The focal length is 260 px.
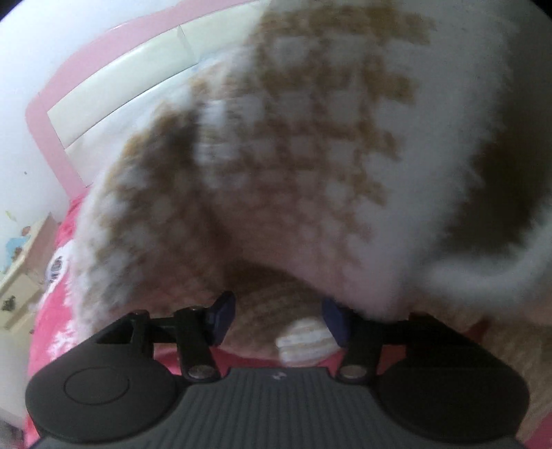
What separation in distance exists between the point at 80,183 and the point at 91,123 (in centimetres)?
25.5

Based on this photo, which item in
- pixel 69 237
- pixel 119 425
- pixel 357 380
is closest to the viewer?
pixel 119 425

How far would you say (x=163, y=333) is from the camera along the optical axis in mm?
87

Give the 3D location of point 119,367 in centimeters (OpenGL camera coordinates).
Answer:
(-4.4, -3.6, -5.6)

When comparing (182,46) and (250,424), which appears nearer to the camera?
(250,424)

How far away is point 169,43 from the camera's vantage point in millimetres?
747

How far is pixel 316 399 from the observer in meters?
0.05

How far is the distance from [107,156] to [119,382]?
3.480 ft

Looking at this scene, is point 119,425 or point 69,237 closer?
point 119,425

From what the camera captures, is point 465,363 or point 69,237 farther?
point 69,237

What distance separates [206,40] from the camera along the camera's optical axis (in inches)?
30.69

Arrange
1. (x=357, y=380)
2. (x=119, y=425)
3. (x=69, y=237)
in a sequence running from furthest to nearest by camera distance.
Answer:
(x=69, y=237) → (x=357, y=380) → (x=119, y=425)

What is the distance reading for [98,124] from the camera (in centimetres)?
77.3

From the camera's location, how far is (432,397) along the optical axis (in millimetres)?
45

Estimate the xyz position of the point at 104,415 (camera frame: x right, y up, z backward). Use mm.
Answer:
(-39, -40, -38)

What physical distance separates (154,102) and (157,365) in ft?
3.40

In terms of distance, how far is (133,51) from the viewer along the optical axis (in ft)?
2.35

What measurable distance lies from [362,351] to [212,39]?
1138 millimetres

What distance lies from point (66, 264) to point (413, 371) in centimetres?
71.9

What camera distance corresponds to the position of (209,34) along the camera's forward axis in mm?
772

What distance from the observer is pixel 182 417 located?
0.04 m

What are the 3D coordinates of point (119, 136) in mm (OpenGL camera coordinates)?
(-621, 400, -812)
